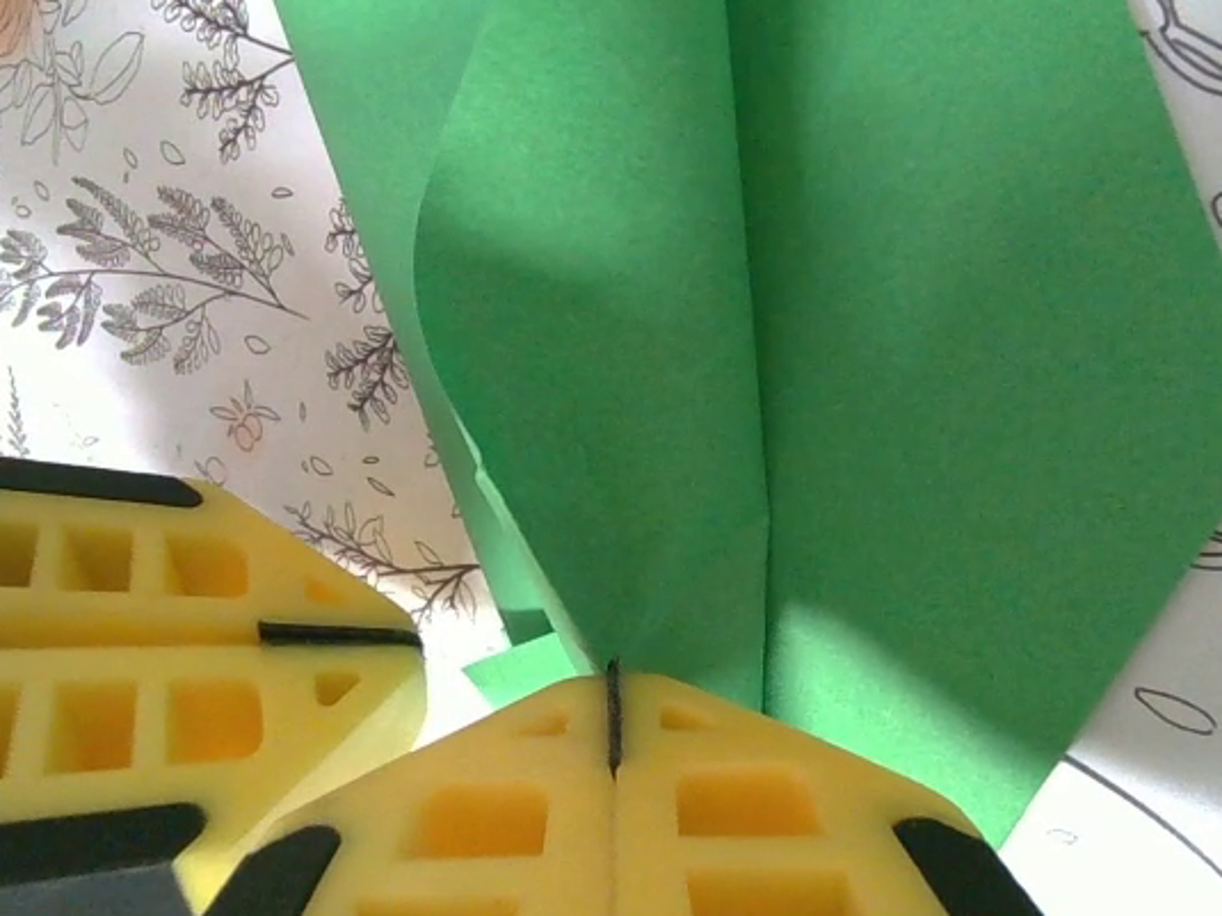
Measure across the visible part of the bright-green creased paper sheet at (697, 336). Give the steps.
Physical size ≈ 9.8 cm
Opposite edges: (427, 415), (1192, 192)
Size in the image = sqrt((1192 - 427)^2 + (415 - 192)^2) = 797 px
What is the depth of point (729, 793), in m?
0.07
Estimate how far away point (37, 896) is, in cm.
7.7
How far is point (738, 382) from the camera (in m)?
0.10
